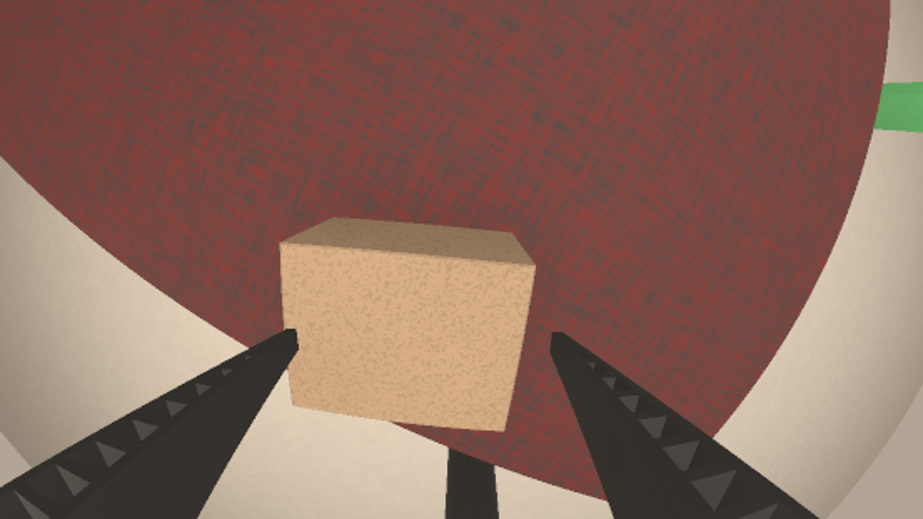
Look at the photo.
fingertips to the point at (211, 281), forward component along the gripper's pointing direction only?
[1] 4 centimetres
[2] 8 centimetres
[2]
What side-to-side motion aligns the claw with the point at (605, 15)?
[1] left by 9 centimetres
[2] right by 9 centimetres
[2]
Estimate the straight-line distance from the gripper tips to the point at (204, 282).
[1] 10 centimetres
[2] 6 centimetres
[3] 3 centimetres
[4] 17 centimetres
[4]
